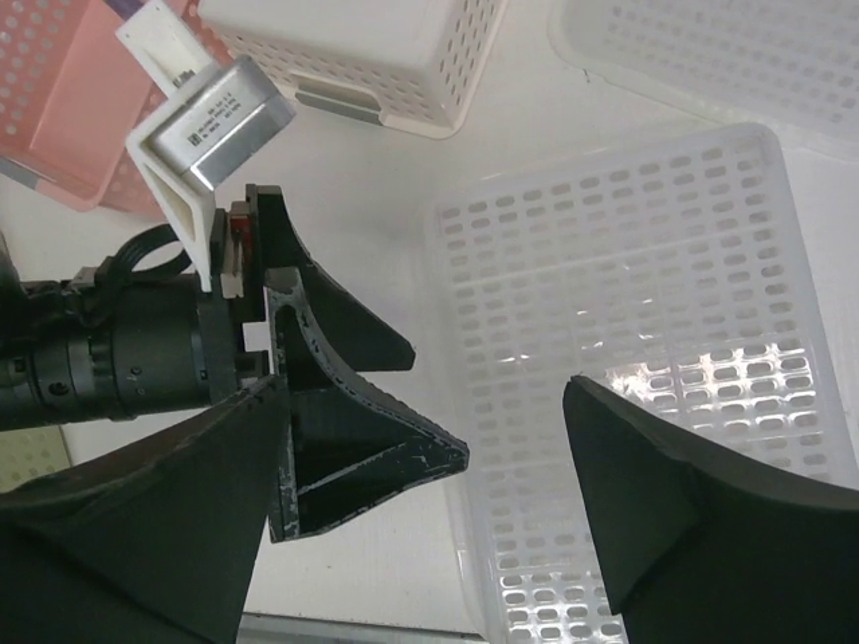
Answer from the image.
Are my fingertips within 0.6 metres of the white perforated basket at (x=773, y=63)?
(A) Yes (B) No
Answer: A
